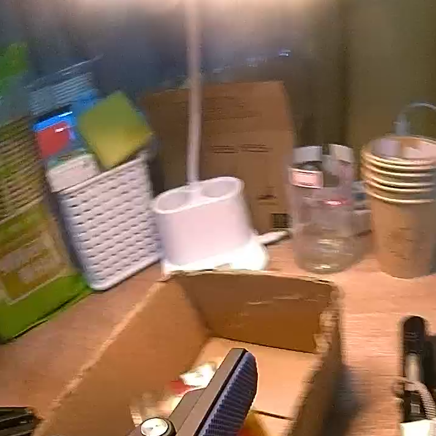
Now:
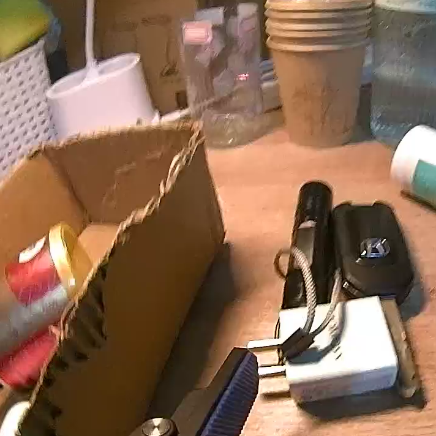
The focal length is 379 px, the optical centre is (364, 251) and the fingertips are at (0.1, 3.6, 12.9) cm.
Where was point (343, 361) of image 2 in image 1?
out of view
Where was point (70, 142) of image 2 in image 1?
[203, 273]
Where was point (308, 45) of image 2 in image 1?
[402, 198]
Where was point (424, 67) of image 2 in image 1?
out of view
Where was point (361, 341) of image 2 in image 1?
out of view
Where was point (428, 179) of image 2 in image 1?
out of view
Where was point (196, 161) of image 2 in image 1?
[338, 316]
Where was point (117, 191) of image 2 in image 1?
[245, 318]
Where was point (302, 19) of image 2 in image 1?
[398, 176]
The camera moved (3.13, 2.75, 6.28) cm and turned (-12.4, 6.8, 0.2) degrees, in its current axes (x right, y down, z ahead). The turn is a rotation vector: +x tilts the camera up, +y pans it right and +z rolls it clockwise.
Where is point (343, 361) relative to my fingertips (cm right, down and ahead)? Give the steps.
Same point in image 1: out of view, so can't triangulate
Depth ≈ 13.3 cm
Right of the camera ≈ -0.8 cm
Down from the camera ≈ 4.0 cm
From the fingertips = (right, down, depth) − fingertips = (-0.8, 4.0, 13.3) − (0.1, 3.6, 12.9) = (-0.9, 0.4, 0.4) cm
If I closed now, would that point be between the fingertips? yes
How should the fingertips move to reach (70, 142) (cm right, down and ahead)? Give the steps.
Same point in image 1: (203, 273)
Lens distortion: too large to triangulate
Depth ≈ 16.0 cm
Right of the camera ≈ -16.7 cm
Down from the camera ≈ -6.2 cm
From the fingertips = (right, down, depth) − fingertips = (-16.7, -6.2, 16.0) − (0.1, 3.6, 12.9) = (-16.8, -9.8, 3.1) cm
If I closed now, would that point be between the fingertips? no
